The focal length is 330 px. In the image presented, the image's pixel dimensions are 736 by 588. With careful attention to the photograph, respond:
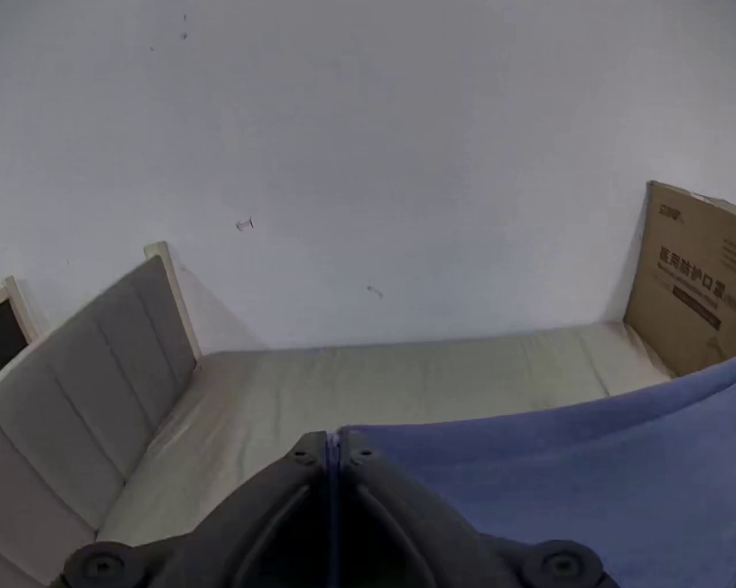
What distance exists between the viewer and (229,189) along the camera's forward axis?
2.540ft

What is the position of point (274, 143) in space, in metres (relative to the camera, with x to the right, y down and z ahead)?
(-0.224, -0.376, 0.732)

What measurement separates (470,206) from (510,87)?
0.337 metres

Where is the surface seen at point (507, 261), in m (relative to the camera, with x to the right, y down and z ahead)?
(0.398, -0.092, 0.885)

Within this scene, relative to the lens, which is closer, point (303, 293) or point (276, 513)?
point (276, 513)

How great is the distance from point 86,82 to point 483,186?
3.904 feet

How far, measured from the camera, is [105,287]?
87.2 centimetres

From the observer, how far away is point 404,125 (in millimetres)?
728

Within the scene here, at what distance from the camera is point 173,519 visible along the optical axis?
1.469ft

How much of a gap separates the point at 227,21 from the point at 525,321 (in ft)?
3.924

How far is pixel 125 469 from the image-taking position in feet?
1.690

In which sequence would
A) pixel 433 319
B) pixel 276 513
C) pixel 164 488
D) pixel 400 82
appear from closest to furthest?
pixel 276 513
pixel 164 488
pixel 400 82
pixel 433 319

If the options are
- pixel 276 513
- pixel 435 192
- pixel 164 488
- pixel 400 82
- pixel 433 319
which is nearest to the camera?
pixel 276 513

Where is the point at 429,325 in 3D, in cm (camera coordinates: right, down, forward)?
(18.2, 9.2, 96.4)

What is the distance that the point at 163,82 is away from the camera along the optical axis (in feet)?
2.067

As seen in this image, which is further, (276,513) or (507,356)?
(507,356)

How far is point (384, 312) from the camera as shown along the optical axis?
94.4 centimetres

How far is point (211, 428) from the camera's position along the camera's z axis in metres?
0.677

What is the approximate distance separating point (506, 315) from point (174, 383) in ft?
3.256

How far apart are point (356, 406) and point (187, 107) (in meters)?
0.869

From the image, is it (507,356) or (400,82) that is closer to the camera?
(400,82)

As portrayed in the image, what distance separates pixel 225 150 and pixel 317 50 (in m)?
0.341

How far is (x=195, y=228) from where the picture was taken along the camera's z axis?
31.97 inches
